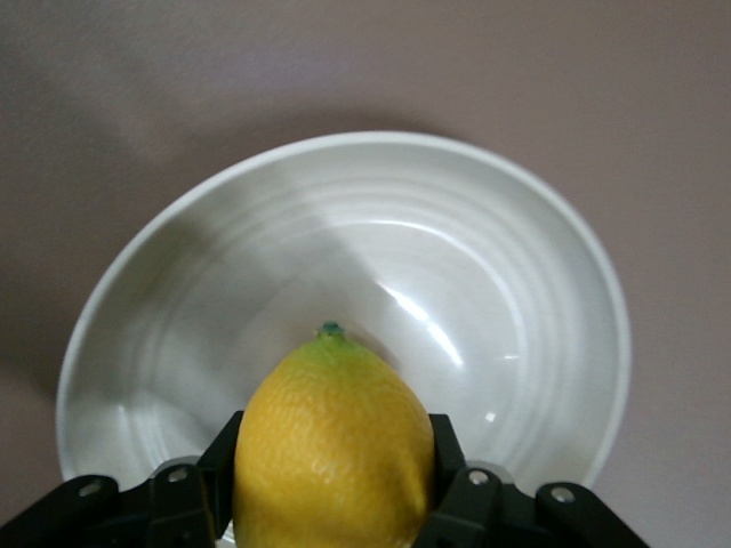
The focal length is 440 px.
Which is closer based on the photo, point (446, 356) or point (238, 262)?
point (238, 262)

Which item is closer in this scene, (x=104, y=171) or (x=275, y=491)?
(x=275, y=491)

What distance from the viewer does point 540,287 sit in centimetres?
15.8

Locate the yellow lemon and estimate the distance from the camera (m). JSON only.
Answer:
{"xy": [332, 446], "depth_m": 0.107}

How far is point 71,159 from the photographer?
0.434ft

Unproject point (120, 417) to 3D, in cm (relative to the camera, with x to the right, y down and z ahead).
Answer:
(-8.0, 4.5, 14.1)

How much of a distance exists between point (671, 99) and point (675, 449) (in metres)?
0.17

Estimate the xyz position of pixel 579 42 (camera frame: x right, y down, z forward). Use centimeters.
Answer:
(7.4, -8.3, 15.5)

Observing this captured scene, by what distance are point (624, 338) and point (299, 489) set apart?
0.428ft

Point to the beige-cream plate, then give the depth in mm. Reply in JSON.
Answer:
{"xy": [344, 171], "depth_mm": 131}

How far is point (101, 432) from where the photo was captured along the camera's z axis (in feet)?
0.46

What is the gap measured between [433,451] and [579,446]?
3.50 inches

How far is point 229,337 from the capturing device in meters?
0.15

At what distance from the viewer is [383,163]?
0.432ft

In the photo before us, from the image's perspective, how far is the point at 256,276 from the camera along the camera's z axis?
14.3 centimetres

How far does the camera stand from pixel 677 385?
21.0 cm

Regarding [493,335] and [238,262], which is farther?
[493,335]

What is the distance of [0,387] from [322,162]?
0.13 meters

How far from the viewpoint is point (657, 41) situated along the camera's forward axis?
0.528 feet
